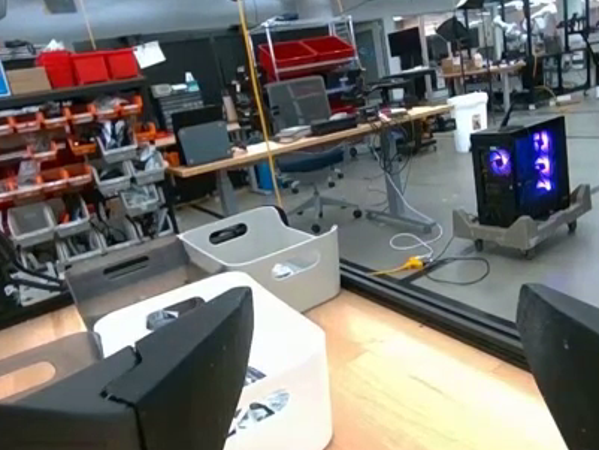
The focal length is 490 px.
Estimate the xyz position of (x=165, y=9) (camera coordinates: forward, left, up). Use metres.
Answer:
(4.120, 1.121, 1.809)

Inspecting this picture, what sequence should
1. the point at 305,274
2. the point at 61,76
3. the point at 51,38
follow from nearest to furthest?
1. the point at 305,274
2. the point at 61,76
3. the point at 51,38

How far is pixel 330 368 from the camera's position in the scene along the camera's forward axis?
425 mm

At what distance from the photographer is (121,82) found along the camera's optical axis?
187.6cm

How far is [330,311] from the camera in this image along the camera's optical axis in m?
0.53

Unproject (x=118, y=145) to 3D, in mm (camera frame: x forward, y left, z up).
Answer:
(1915, 693, 306)

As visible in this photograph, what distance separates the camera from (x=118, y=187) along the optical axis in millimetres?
1938

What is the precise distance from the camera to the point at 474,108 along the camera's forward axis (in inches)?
133.11

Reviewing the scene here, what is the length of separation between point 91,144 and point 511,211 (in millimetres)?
1865

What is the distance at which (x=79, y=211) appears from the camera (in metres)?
1.92

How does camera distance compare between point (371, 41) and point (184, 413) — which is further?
point (371, 41)

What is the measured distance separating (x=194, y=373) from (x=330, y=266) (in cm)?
46.9

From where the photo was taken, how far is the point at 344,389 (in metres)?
0.39

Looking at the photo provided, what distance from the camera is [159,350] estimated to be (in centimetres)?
7.5

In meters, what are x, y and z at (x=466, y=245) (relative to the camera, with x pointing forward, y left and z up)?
(2.500, -0.887, -0.110)

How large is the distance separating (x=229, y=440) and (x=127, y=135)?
71.65 inches

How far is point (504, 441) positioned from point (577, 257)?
212.4 centimetres

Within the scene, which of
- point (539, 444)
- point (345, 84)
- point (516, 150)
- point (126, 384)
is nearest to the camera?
point (126, 384)

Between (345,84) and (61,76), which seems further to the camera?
(345,84)

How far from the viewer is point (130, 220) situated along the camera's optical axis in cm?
203.6

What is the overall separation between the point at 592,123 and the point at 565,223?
7.395 ft

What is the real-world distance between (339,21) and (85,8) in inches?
81.47

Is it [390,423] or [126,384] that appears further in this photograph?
[390,423]
